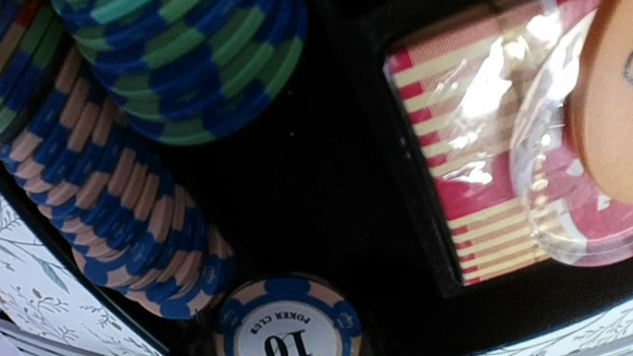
what correction lines the end effector up with the red card deck near (475, 159)? horizontal and vertical
Answer in mm. -> Shift it 35 mm right and 56 mm up.
what correction lines the end effector up with the orange button near (606, 103)? horizontal and vertical
Answer in mm. -> Shift it 47 mm right and 75 mm up.
